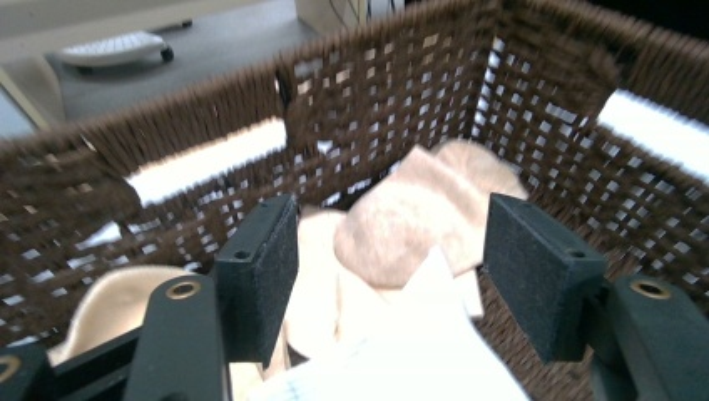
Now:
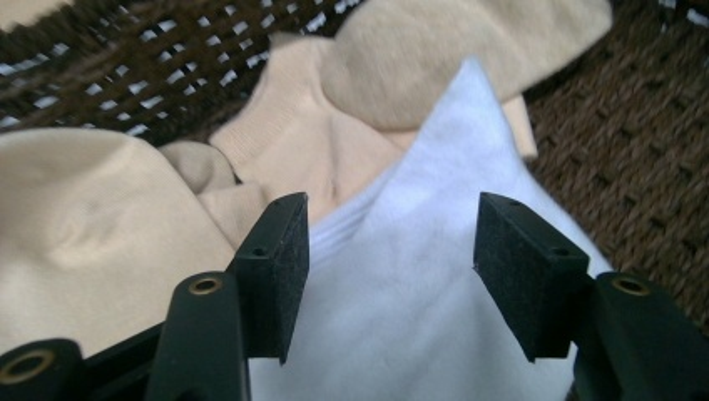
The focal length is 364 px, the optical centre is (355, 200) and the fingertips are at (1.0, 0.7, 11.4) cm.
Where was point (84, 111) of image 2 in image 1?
[169, 255]
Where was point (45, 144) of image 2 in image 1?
[141, 277]
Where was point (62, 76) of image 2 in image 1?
[166, 232]
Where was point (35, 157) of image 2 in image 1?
[131, 285]
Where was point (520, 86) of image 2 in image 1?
[473, 263]
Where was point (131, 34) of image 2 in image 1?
[215, 208]
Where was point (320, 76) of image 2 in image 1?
[333, 242]
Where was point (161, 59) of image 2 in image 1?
[226, 223]
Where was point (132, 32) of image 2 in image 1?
[216, 207]
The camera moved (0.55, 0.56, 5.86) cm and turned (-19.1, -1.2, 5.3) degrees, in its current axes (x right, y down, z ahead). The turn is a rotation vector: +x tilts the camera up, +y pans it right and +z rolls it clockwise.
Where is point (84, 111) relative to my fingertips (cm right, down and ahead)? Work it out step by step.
Match in image 1: (169, 255)
Lens distortion: small
Corrected for the turn = (169, 255) rotated by (19.1, 1.2, -5.3) degrees = (179, 149)
Disparity in x = 179 - 84 = 95 px
Pixels from centre = 179 - 355 = -176 px
Depth = (focal length × move right - pixels from centre × move ahead) / disparity = (364 × 0.55 - (-176) × 5.86) / 95 = (200.2 - (-1031.36)) / 95 = 1231.56 / 95 = 13.0 cm
Right of the camera = (x - centre x) × depth / focal length = (84 - 355) × 13.0 / 364 = -9.7 cm
Down from the camera = (y - centre y) × depth / focal length = (111 - 200) × 13.0 / 364 = -3.2 cm
Offset = (right, down, depth) - fingertips = (-9.7, -3.2, 13.0) - (1.0, 0.7, 11.4) = (-10.7, -3.9, 1.6) cm
Between the fingers? no
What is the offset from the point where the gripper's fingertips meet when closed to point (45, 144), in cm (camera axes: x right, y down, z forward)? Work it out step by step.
Match in image 1: (141, 277)
Lens distortion: small
Corrected for the turn = (141, 277) rotated by (19.1, 1.2, -5.3) degrees = (158, 173)
Disparity in x = 158 - 45 = 113 px
Pixels from centre = 158 - 355 = -197 px
Depth = (focal length × move right - pixels from centre × move ahead) / disparity = (364 × 0.55 - (-197) × 5.86) / 113 = (200.2 - (-1154.42)) / 113 = 1354.62 / 113 = 12.0 cm
Right of the camera = (x - centre x) × depth / focal length = (45 - 355) × 12.0 / 364 = -10.2 cm
Down from the camera = (y - centre y) × depth / focal length = (144 - 200) × 12.0 / 364 = -1.8 cm
Offset = (right, down, depth) - fingertips = (-10.2, -1.8, 12.0) - (1.0, 0.7, 11.4) = (-11.2, -2.5, 0.6) cm
Between the fingers? no
